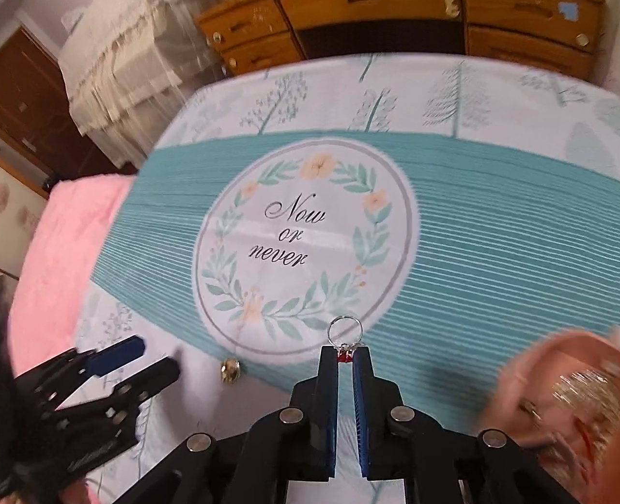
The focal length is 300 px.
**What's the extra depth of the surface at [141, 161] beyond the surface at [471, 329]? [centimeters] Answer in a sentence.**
The surface at [141, 161] is 147.5 cm farther back.

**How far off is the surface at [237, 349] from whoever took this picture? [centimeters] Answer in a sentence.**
I'd estimate 21.2 cm.

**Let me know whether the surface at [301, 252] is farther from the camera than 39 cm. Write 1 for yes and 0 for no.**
0

